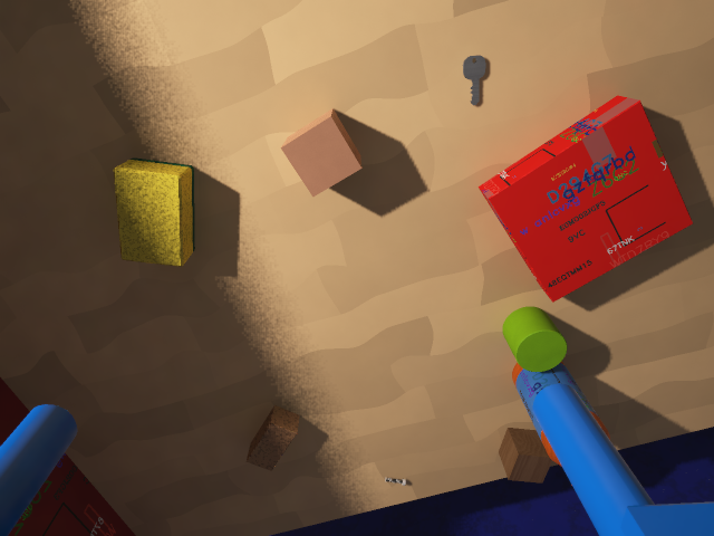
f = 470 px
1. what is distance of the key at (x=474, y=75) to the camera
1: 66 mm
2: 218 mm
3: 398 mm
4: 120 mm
3
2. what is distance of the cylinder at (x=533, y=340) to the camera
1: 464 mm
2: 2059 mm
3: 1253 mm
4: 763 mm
1
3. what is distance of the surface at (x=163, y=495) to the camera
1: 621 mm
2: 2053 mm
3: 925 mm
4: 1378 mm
1
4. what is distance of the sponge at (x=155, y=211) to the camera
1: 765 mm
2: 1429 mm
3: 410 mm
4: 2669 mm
3
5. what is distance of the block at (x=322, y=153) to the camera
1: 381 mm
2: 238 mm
1
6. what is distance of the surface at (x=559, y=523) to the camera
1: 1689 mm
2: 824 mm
2
